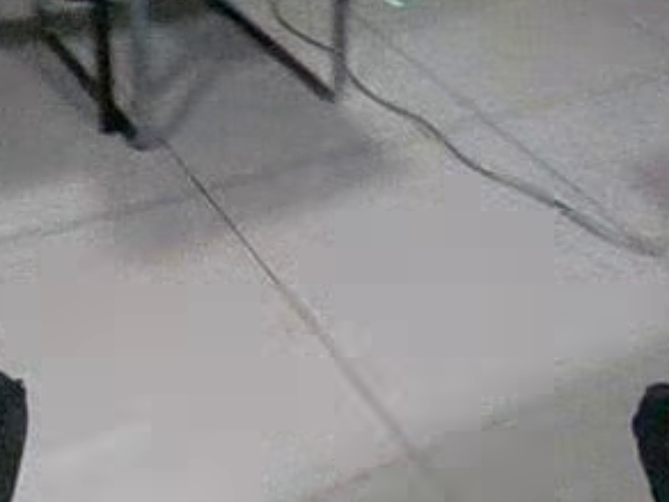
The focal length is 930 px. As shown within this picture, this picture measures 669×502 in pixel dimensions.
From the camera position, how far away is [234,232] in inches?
51.98

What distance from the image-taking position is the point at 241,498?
982 mm

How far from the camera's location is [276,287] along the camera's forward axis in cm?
124.1

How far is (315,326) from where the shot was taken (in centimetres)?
119.2
